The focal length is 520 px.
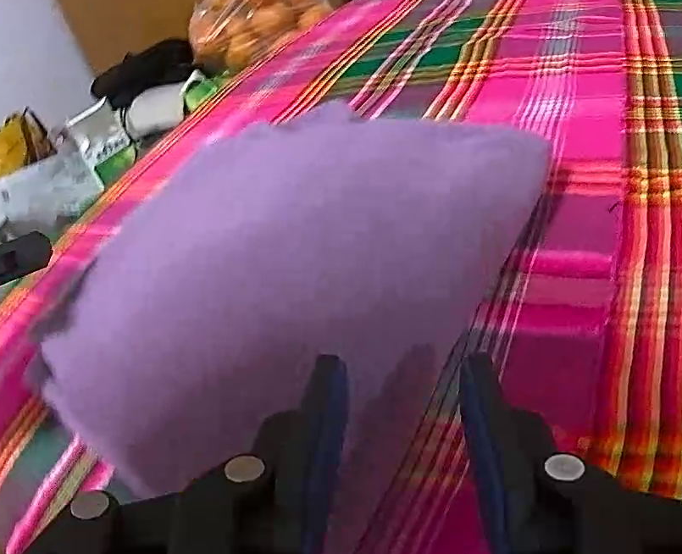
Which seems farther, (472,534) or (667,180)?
(667,180)

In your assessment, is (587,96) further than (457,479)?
Yes

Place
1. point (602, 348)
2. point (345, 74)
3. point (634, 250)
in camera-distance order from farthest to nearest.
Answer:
point (345, 74) → point (634, 250) → point (602, 348)

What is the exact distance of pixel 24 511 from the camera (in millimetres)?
194

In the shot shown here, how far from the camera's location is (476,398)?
0.344 feet

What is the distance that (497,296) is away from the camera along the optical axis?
18.9cm

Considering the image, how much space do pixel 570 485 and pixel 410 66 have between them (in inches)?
14.95

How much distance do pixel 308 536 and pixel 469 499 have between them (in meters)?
0.08

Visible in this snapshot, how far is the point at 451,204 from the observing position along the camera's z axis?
18.6cm

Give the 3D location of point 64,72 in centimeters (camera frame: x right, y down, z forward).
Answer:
(-98.0, -67.4, 152.3)

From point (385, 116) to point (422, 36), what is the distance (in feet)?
0.55

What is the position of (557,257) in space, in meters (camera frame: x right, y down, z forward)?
(0.084, -0.007, 0.190)

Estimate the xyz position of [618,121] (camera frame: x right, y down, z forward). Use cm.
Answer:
(14.7, -8.2, 24.0)

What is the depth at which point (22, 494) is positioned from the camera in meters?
0.20

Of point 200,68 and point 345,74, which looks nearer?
point 345,74

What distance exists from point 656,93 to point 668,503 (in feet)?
0.86

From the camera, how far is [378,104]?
359 mm

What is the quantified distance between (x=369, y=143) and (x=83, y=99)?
1758 mm

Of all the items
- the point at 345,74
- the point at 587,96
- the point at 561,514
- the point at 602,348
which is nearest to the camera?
the point at 561,514

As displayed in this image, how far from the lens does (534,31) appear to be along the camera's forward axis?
36.7 cm

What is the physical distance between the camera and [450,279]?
17.3cm

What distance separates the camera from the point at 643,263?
170 mm

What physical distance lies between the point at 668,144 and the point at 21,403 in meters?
0.37
